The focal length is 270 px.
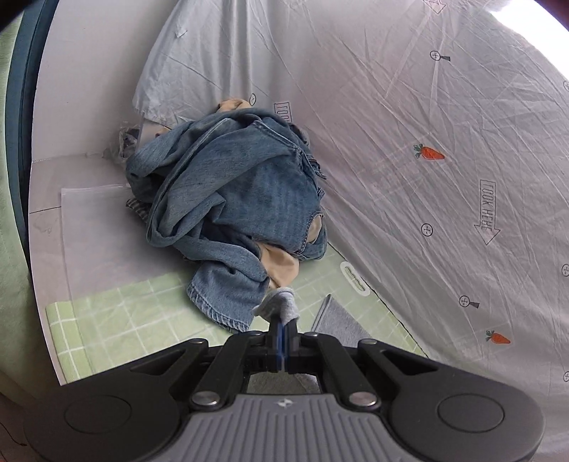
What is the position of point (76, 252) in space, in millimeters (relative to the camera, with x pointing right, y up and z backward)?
(-289, 7, -288)

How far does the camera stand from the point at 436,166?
493 millimetres

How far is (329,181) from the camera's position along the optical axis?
0.618 meters

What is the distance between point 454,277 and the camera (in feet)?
1.681

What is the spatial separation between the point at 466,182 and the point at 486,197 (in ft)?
0.191

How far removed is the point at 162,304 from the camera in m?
0.325

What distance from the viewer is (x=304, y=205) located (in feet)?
1.492

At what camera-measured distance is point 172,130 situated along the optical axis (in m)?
0.349

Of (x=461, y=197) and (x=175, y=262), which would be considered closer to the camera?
(x=175, y=262)

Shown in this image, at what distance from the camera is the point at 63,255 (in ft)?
0.897

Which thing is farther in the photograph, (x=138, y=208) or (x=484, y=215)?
(x=484, y=215)

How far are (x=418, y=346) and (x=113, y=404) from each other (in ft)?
2.193

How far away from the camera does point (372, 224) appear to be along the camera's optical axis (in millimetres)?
594

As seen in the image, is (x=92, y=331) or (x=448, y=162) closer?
(x=92, y=331)

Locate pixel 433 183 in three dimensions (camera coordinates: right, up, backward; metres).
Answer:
(0.333, 0.166, -0.506)

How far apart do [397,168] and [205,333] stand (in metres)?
0.517

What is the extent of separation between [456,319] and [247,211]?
531 mm

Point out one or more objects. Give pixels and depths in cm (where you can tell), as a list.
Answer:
- grey garment (281, 306)
- clear plastic sheet (92, 231)
- tan garment (281, 263): 44.2 cm
- green checked sheet (117, 320): 27.4 cm
